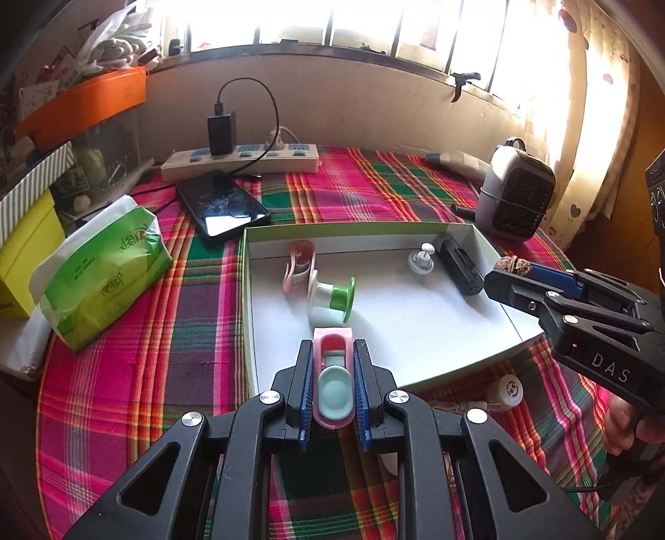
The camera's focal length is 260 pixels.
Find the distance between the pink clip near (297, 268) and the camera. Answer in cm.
20.7 cm

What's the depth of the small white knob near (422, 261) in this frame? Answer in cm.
22.4 cm

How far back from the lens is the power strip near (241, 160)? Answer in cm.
33.1 cm

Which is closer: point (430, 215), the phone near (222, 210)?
the phone near (222, 210)

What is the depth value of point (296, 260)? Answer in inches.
8.3 in

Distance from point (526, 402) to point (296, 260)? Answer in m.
0.236 m

